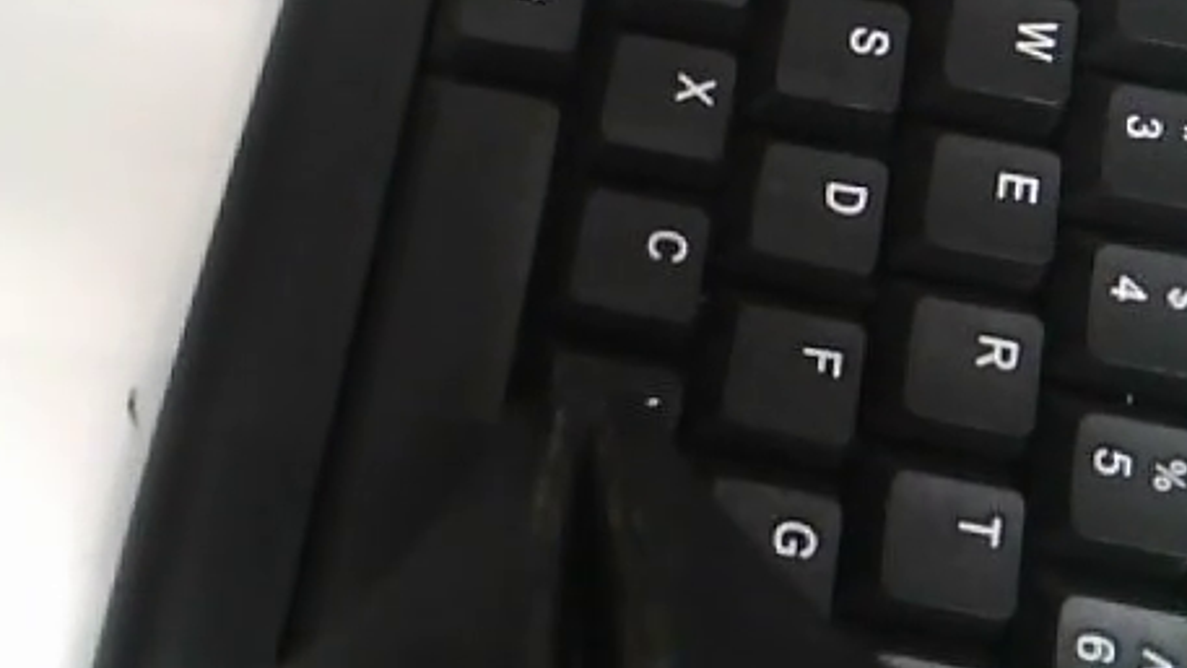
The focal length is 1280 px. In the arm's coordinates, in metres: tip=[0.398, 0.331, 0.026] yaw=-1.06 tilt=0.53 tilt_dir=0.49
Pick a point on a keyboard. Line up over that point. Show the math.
Keyboard: at (835, 53)
Where the gripper would land: (572, 544)
Offset right in the picture ≈ 0.031 m
Offset up in the picture ≈ 0.057 m
Picture right, in the arm's axes = (cos(yaw), sin(yaw)) = (cos(-1.06), sin(-1.06)) = (0.489, -0.872)
Picture up, in the arm's axes = (-sin(yaw), cos(yaw)) = (0.872, 0.489)
Move = offset right * picture right + offset up * picture up = 0.031 * (0.489, -0.872) + 0.057 * (0.872, 0.489) = (0.065, 0.001) m
Goal = tip + move = (0.398, 0.331) + (0.065, 0.001) = (0.463, 0.332) m
Distance to move = sqrt(0.065^2 + 0.001^2) = 0.065 m
Lined up before moving (within 0.02 m)? 0.065 >= 0.02, so no
